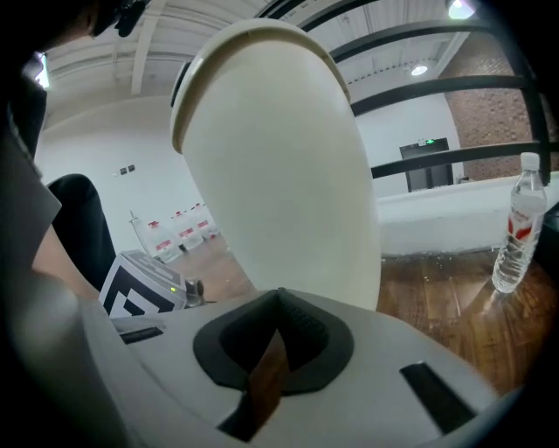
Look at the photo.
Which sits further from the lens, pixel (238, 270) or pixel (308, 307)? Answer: pixel (238, 270)
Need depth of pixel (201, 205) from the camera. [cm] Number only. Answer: 200.7
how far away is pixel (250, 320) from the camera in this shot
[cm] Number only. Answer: 7.1
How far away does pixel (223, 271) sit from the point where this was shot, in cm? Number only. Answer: 69.6
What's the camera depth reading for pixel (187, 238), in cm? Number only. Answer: 178.3
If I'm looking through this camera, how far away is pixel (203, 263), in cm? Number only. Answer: 95.1
